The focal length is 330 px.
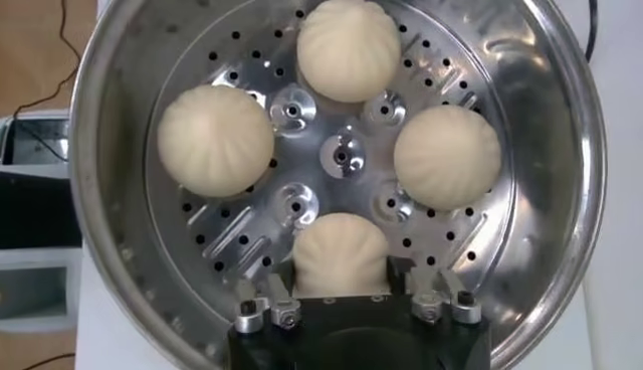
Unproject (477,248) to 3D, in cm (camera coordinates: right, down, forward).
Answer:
(11.1, 4.2, 23.9)

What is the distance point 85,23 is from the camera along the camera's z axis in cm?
111.6

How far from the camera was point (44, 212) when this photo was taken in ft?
2.35

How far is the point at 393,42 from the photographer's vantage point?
0.687 ft

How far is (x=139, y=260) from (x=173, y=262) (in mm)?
28

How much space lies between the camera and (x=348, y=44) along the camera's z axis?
0.20 metres

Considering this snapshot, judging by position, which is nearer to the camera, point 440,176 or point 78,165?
point 78,165

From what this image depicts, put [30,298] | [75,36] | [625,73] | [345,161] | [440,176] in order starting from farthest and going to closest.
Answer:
[75,36] → [30,298] → [625,73] → [345,161] → [440,176]

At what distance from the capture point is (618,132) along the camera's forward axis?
386 millimetres

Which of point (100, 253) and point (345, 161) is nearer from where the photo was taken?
point (100, 253)

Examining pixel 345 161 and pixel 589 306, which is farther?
pixel 589 306

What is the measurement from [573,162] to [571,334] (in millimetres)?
330

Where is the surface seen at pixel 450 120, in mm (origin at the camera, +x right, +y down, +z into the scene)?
(78, -44, 204)

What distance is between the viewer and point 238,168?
19.3 cm

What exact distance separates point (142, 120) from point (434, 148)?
0.19 meters

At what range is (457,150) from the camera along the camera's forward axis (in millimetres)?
199

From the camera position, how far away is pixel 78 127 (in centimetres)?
16.9

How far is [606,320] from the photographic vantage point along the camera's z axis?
0.40m

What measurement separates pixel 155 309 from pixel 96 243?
4.4 cm

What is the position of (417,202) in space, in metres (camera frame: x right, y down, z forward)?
(0.066, 0.008, 0.233)

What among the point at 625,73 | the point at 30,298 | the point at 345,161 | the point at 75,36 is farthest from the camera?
the point at 75,36

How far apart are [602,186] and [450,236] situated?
9.4 centimetres

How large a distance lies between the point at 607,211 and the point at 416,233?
0.33m
